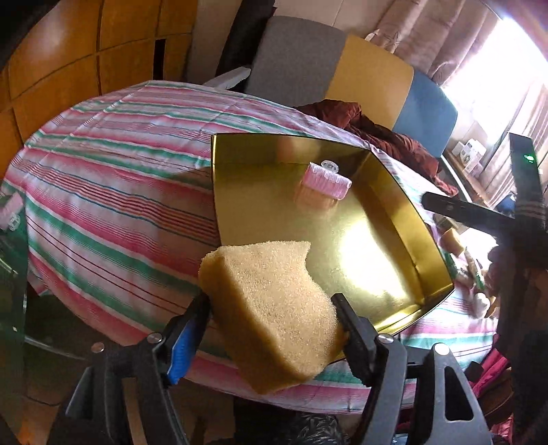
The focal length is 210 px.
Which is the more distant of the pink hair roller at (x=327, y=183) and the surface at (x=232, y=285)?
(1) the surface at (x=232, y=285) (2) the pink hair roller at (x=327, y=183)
2

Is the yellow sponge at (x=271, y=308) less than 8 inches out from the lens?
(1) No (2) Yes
2

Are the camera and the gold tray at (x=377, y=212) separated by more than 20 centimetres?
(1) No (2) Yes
2

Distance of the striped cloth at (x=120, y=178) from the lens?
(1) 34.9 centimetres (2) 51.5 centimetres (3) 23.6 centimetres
3

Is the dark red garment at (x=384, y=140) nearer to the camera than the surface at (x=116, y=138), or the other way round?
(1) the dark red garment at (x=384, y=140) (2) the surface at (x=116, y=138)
2

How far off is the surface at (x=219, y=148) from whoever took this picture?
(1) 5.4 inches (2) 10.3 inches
2

